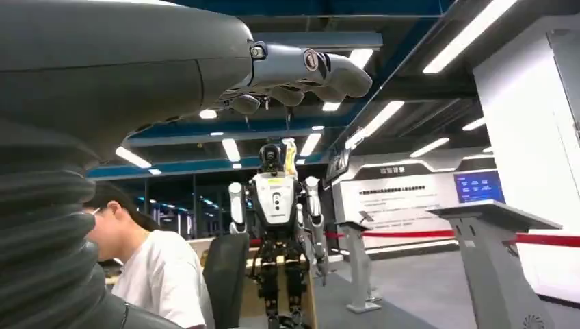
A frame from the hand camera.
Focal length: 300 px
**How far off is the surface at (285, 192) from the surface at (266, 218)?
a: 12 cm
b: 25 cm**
b

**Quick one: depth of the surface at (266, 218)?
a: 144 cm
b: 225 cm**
b

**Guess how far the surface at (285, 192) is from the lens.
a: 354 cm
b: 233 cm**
b

